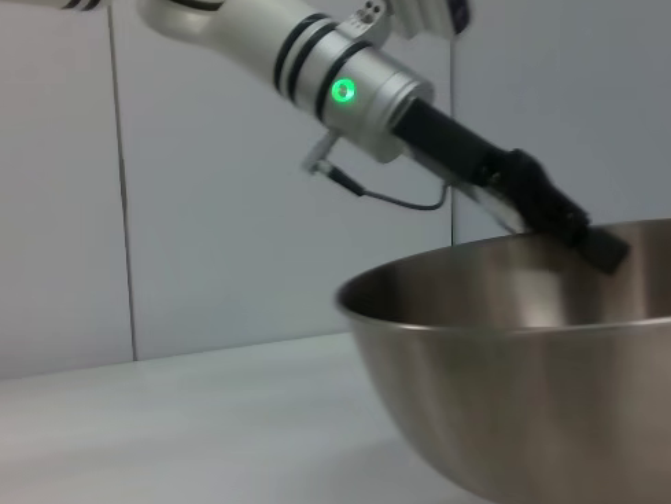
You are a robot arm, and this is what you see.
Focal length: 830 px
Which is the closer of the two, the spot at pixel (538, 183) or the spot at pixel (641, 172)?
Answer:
the spot at pixel (538, 183)
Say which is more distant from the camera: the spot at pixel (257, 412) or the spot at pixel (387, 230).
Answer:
the spot at pixel (387, 230)
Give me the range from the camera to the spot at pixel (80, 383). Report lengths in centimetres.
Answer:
about 76.1 cm
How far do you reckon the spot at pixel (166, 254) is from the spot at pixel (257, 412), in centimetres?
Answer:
about 24.2 cm
